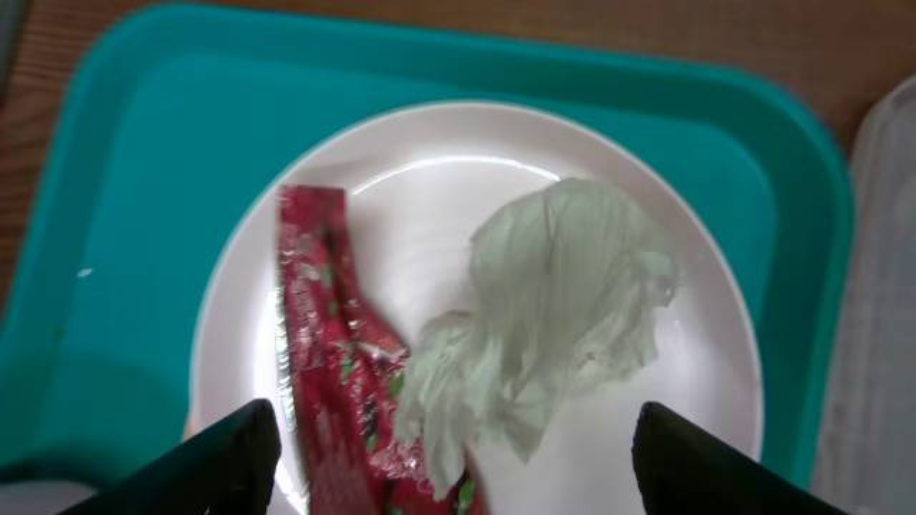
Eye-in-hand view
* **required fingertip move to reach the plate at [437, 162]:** left by 0.3 in, up by 1.2 in, forward by 4.1 in
